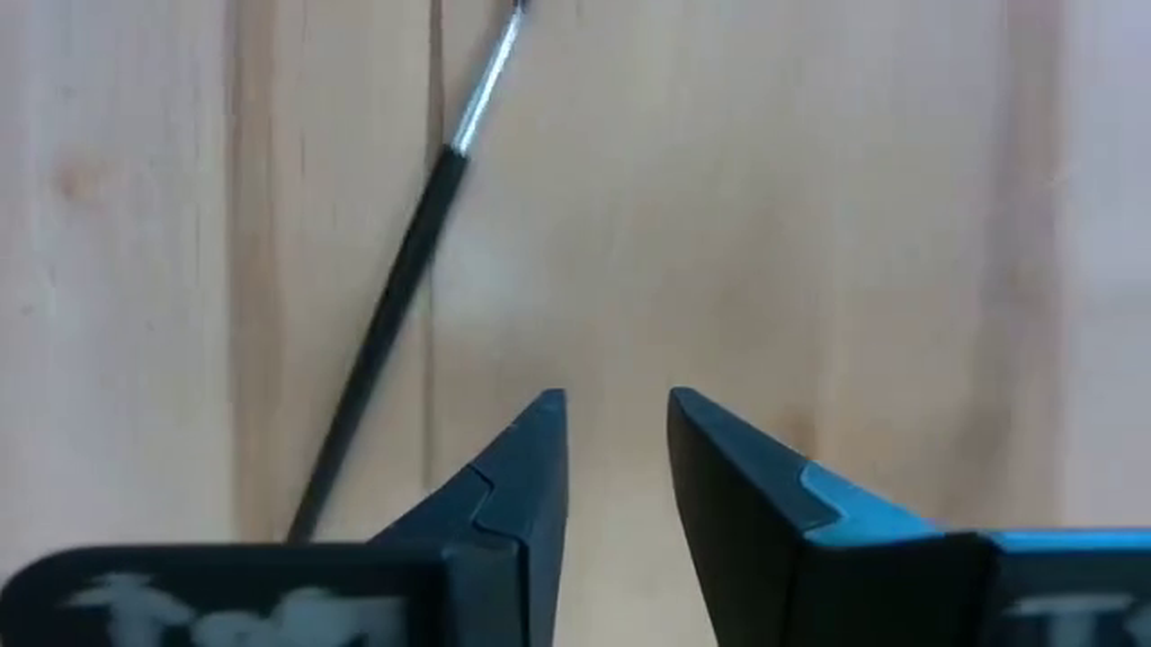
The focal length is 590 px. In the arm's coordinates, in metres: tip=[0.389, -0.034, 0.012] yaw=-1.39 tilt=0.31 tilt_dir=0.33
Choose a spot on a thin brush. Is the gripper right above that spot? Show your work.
Thin brush: pixel (418, 248)
Where the gripper would land: (624, 395)
Gap right in the picture ≈ -0.045 m
Gap up in the picture ≈ 0.033 m
Picture right, in the arm's axes = (cos(yaw), sin(yaw)) = (cos(-1.39), sin(-1.39)) = (0.180, -0.984)
Picture up, in the arm's axes = (-sin(yaw), cos(yaw)) = (0.984, 0.180)
Move = gap right · picture right + gap up · picture up = -0.045 · (0.180, -0.984) + 0.033 · (0.984, 0.180) = (0.024, 0.050) m
Goal = tip + move = (0.389, -0.034) + (0.024, 0.050) = (0.413, 0.016) m
Distance to move = √(0.024² + 0.050²) = 0.055 m
Lined up (within 0.02 m)? 0.055 ≥ 0.02, so no
